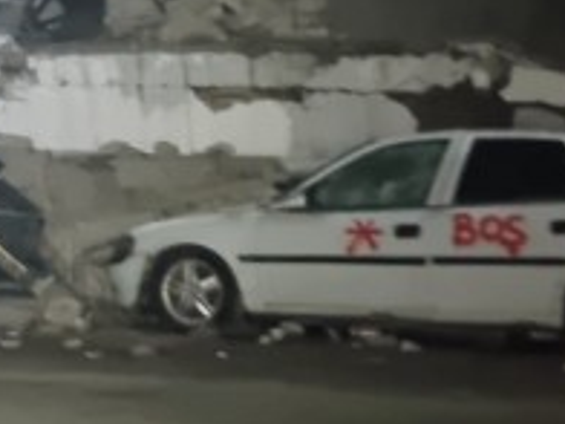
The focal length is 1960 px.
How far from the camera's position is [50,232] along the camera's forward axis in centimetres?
1642

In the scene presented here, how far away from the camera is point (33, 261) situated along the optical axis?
16164 mm

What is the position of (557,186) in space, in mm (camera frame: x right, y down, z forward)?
(1898, -183, 13803)

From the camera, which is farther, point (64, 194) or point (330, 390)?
point (64, 194)

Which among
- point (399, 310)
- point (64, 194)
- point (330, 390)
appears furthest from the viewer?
point (64, 194)

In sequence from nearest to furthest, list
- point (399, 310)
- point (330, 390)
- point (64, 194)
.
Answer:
point (330, 390), point (399, 310), point (64, 194)

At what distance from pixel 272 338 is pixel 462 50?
362cm

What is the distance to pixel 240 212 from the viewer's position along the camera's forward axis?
48.1 feet

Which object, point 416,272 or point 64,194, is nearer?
point 416,272

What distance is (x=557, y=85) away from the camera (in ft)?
53.8

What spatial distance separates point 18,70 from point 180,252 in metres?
3.64

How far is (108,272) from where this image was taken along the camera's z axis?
15.4 meters

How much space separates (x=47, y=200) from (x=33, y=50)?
1.66 m

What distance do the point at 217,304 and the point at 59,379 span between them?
8.25 ft

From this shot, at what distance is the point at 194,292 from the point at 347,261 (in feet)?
4.21

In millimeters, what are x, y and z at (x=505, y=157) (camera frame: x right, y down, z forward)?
(1576, -391, 14080)

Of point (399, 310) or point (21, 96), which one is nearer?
point (399, 310)

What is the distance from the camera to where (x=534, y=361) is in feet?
43.8

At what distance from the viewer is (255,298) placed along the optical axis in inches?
572

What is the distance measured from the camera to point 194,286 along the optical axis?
14.8 metres

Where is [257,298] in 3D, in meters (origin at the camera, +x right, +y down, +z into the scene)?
(-0.18, 0.64, 14.50)

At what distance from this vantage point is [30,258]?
16.2 m

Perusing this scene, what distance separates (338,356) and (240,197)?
3.10 metres
